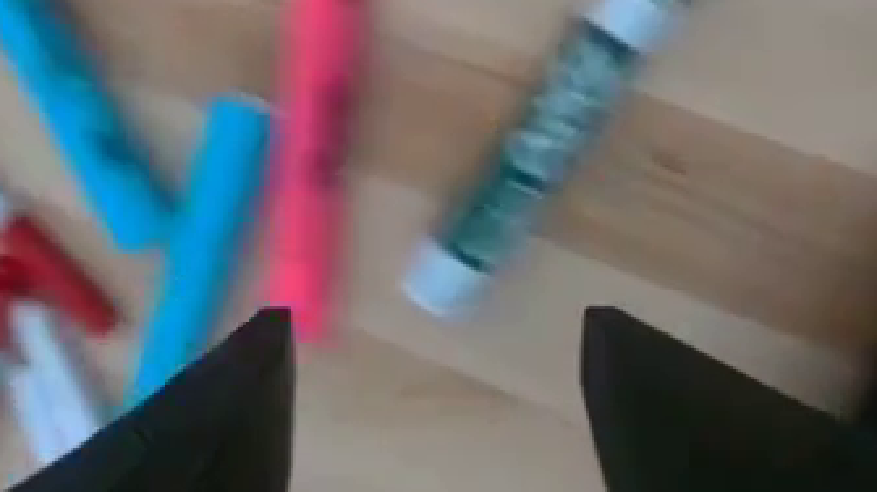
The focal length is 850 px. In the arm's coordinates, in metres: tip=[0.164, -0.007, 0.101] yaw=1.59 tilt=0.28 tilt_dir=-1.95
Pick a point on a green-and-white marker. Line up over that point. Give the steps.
Green-and-white marker: at (579, 95)
Spot straight below the gripper: (509, 167)
Error right in the picture ~ 0.015 m
Error up in the picture ~ 0.019 m
Picture right, in the arm's axes = (cos(yaw), sin(yaw)) = (cos(1.59), sin(1.59)) = (-0.019, 1.000)
Picture up, in the arm's axes = (-sin(yaw), cos(yaw)) = (-1.000, -0.019)
Move = error right * picture right + error up * picture up = 0.015 * (-0.019, 1.000) + 0.019 * (-1.000, -0.019) = (-0.019, 0.015) m
New position = tip + move = (0.164, -0.007) + (-0.019, 0.015) = (0.145, 0.008) m
Length of the move = sqrt((-0.019)**2 + 0.015**2) = 0.024 m
Lined up before the move (within 0.02 m)? 0.024 >= 0.02, so no
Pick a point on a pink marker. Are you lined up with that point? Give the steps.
Pink marker: at (312, 82)
Spot straight below the gripper: (509, 167)
Error right in the picture ~ -0.051 m
Error up in the picture ~ 0.019 m
Picture right, in the arm's axes = (cos(yaw), sin(yaw)) = (cos(1.59), sin(1.59)) = (-0.019, 1.000)
Picture up, in the arm's axes = (-sin(yaw), cos(yaw)) = (-1.000, -0.019)
Move = error right * picture right + error up * picture up = -0.051 * (-0.019, 1.000) + 0.019 * (-1.000, -0.019) = (-0.018, -0.051) m
New position = tip + move = (0.164, -0.007) + (-0.018, -0.051) = (0.146, -0.058) m
Length of the move = sqrt((-0.018)**2 + (-0.051)**2) = 0.054 m
Lined up (within 0.02 m)? 0.054 >= 0.02, so no
